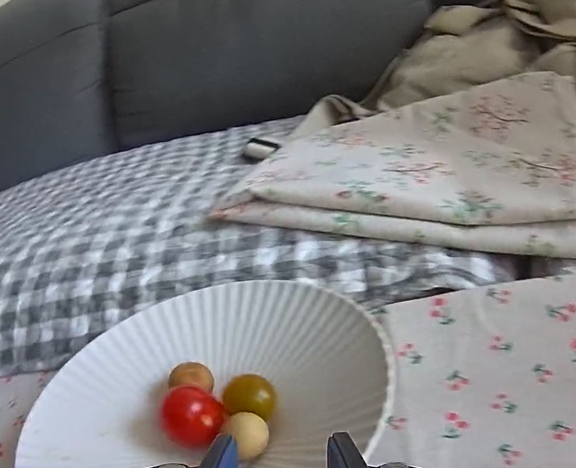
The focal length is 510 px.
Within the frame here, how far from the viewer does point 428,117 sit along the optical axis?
1.607 ft

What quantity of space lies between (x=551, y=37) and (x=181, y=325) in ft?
1.544

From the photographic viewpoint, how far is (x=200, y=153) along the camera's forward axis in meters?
0.717

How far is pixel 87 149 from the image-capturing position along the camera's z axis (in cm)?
88.6

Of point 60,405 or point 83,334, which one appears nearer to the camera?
point 60,405

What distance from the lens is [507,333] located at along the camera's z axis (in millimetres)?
277

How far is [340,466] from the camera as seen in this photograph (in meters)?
0.104

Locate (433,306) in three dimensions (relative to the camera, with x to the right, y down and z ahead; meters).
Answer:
(0.091, 0.044, 0.306)

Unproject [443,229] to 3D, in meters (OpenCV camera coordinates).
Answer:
(0.109, -0.005, 0.347)

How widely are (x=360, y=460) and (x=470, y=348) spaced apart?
19.8cm

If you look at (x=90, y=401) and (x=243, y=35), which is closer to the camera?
(x=90, y=401)

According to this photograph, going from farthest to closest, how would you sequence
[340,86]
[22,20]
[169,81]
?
[22,20]
[169,81]
[340,86]

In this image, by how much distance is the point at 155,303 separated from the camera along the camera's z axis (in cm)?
35.0

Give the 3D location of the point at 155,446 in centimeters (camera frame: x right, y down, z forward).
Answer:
(-7.8, 12.2, 27.1)

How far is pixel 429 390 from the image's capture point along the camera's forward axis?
10.56 inches

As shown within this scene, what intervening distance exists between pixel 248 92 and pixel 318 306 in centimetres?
55.8

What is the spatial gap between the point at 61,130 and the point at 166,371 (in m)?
0.716

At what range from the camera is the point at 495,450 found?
0.717ft

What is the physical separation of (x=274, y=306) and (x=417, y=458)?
137mm

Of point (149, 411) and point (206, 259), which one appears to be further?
point (206, 259)

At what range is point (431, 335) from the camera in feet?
0.965

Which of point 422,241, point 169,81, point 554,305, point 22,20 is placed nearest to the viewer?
point 554,305

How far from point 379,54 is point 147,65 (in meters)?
0.391
